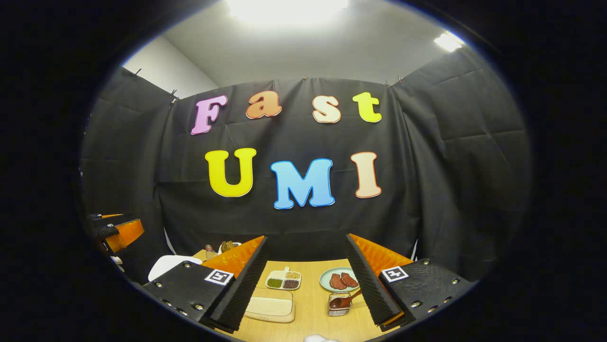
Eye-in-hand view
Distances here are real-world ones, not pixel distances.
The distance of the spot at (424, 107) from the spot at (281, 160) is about 105.0 centimetres.
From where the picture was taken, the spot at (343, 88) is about 95.6 centimetres away.
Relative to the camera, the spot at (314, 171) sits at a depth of 87.0 centimetres.
